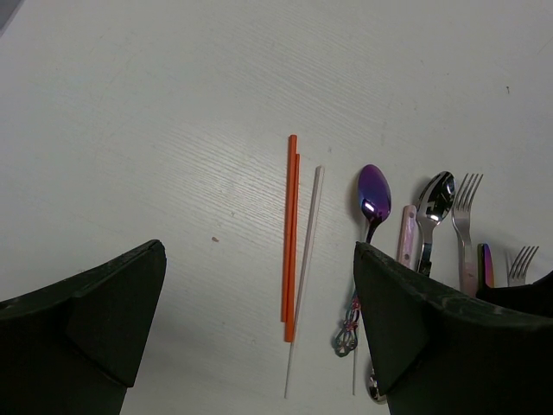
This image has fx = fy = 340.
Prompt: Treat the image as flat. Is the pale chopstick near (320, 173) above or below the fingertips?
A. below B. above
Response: B

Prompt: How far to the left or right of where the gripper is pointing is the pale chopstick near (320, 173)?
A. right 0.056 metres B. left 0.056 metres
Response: A

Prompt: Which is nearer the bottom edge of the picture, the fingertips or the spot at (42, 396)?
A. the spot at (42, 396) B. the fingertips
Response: A

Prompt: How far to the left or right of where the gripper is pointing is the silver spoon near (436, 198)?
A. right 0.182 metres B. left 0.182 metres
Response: A

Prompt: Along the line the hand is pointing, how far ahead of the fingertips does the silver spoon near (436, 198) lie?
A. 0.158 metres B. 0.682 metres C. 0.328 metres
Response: A

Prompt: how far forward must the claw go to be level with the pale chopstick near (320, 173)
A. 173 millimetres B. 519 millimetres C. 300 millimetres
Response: A

